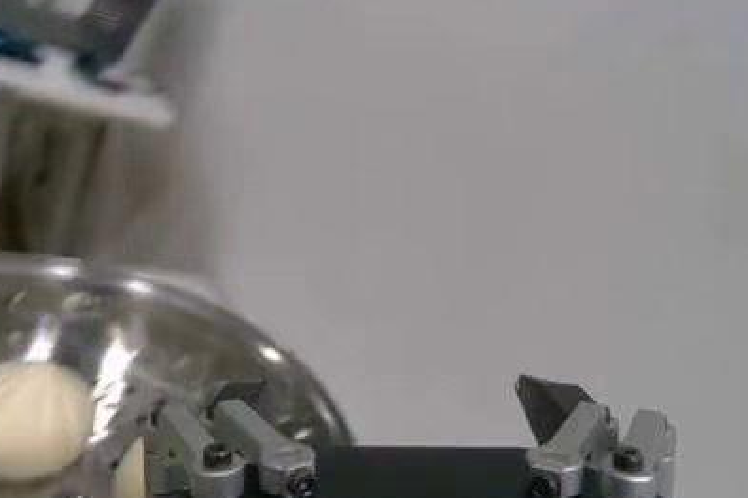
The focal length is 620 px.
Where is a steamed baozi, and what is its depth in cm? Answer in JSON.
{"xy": [19, 417], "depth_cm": 32.8}
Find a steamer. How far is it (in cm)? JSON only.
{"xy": [233, 364], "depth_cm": 43.7}
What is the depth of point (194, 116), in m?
1.157
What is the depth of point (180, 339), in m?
0.451
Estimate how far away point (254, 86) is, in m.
0.980
